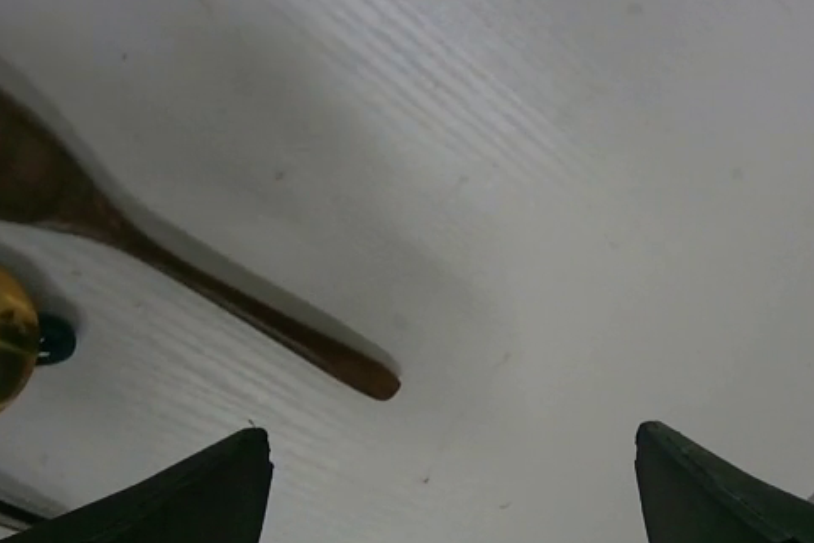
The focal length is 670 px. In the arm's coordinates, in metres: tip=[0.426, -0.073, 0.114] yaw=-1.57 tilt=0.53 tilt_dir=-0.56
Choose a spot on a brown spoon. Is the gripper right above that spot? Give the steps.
Brown spoon: at (0, 168)
Going straight down, the gripper lands at: (383, 310)
Gap right in the picture ~ -0.094 m
Gap up in the picture ~ 0.055 m
Picture right, in the arm's axes = (cos(yaw), sin(yaw)) = (cos(-1.57), sin(-1.57)) = (0.001, -1.000)
Picture up, in the arm's axes = (-sin(yaw), cos(yaw)) = (1.000, 0.001)
Move = gap right * picture right + gap up * picture up = -0.094 * (0.001, -1.000) + 0.055 * (1.000, 0.001) = (0.055, 0.094) m
Goal = tip + move = (0.426, -0.073) + (0.055, 0.094) = (0.481, 0.021) m
Length of the move = sqrt(0.055**2 + 0.094**2) = 0.109 m
Lined up (within 0.02 m)? 0.109 >= 0.02, so no
